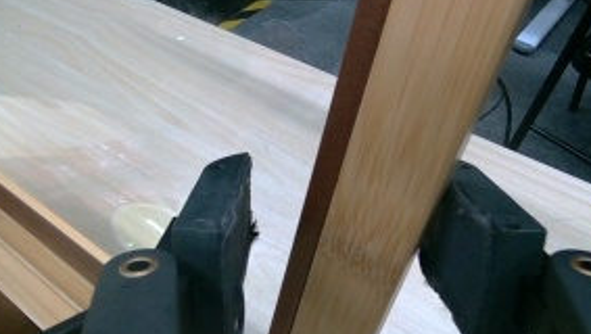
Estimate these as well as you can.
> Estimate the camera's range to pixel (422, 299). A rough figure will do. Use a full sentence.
The range from the camera to pixel (422, 299) is 25 cm.
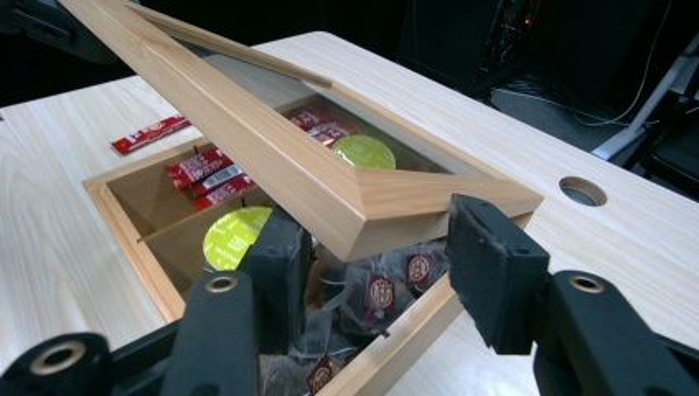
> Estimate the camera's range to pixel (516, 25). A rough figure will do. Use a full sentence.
The range from the camera to pixel (516, 25) is 184 cm.
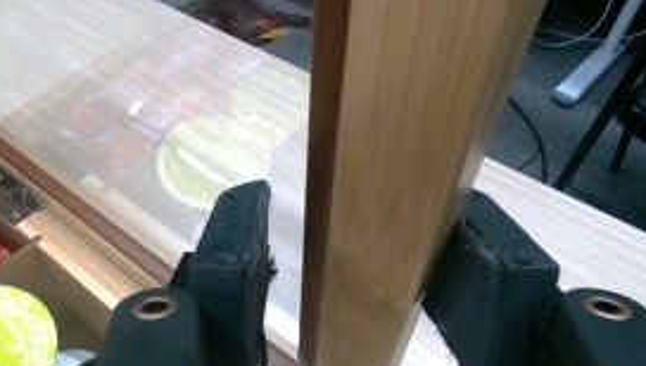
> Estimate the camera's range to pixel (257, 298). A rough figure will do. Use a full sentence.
The range from the camera to pixel (257, 298) is 8 cm.
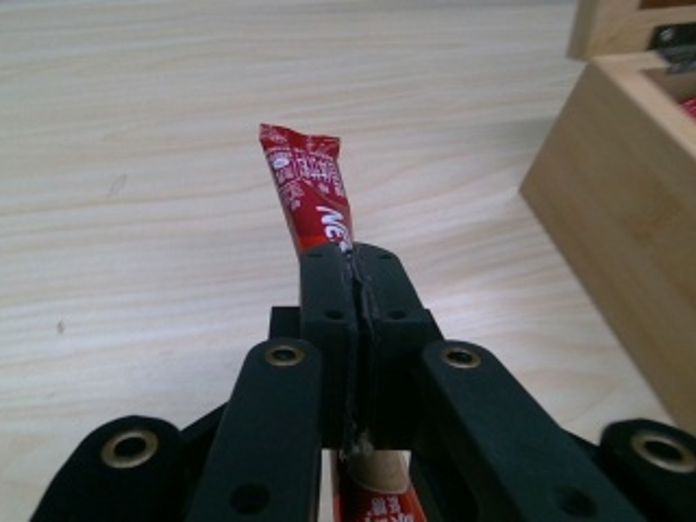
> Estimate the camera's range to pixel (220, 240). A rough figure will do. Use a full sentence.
The range from the camera to pixel (220, 240) is 21 cm.
